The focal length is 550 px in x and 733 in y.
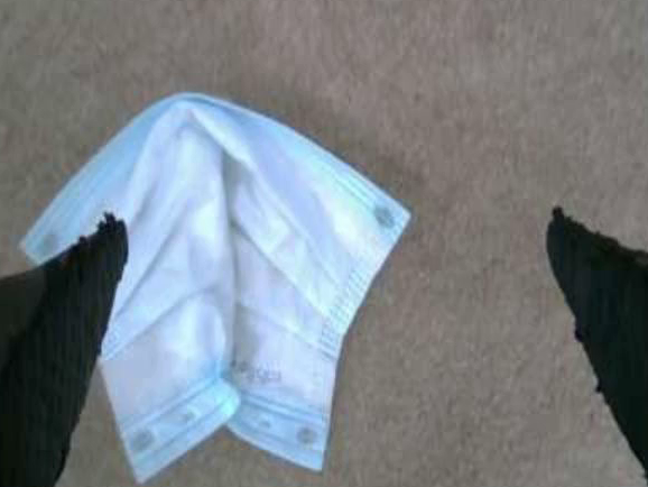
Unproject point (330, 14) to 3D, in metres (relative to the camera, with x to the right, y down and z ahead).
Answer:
(0.003, -0.071, 0.226)

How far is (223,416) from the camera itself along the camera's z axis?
195mm

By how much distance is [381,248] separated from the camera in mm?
212

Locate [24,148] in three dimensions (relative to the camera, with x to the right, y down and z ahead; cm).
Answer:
(-12.0, -2.8, 21.1)

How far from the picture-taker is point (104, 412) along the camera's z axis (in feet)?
0.67

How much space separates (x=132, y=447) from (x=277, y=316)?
64mm

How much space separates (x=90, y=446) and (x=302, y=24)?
0.15 m

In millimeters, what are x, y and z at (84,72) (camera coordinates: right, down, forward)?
(-97, -52, 216)

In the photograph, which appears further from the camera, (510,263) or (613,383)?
(510,263)

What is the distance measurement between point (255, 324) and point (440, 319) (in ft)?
0.24

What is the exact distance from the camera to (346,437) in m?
0.21

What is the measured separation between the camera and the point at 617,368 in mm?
104

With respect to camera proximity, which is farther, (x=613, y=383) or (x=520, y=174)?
(x=520, y=174)

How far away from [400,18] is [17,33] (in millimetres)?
158

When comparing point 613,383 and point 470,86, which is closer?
point 613,383

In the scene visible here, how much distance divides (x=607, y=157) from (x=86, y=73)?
0.21 metres

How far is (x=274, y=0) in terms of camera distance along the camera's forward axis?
0.23 meters

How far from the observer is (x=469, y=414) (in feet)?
0.70

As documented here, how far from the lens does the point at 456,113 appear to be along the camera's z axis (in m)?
0.23

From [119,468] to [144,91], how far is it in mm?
111

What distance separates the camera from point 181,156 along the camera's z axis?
7.75 inches
